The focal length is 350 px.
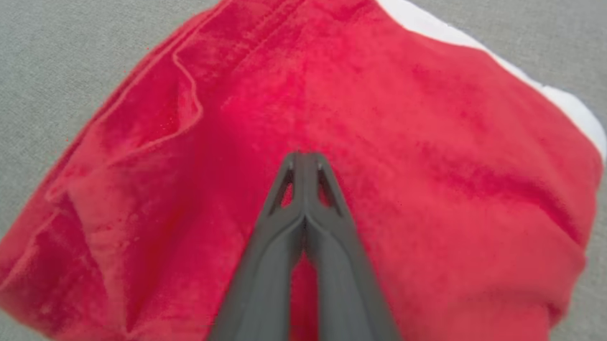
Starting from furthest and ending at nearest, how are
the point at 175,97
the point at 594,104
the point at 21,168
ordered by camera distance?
the point at 21,168, the point at 594,104, the point at 175,97

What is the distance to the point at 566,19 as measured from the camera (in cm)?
21.2

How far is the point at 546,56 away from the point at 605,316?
139 millimetres

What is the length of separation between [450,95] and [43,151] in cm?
21.2

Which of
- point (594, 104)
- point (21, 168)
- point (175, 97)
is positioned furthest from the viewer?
point (21, 168)

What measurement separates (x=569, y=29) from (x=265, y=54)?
195 millimetres

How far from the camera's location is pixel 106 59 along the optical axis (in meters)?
0.228

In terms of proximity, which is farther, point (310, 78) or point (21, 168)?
point (21, 168)

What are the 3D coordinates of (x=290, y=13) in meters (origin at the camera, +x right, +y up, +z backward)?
(-0.005, 0.066, -0.143)

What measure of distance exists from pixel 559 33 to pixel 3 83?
1.185ft

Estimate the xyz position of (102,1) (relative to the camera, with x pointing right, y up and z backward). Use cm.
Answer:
(-16.0, 13.4, -26.8)

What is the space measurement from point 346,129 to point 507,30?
0.479 feet

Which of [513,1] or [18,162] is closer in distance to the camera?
[18,162]

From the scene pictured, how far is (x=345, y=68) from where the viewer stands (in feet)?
0.477

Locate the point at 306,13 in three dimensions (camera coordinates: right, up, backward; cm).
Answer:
(0.1, 6.7, -14.5)

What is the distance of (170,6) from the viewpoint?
25.2 cm

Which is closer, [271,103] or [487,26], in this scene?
[271,103]

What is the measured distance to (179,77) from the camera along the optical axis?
125 mm

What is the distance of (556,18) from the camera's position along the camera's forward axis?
21.2 cm

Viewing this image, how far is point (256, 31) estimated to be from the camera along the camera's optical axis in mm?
139

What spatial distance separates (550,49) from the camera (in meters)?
0.195

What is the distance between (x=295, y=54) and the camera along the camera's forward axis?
0.146 m

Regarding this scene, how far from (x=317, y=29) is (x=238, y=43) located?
0.035m
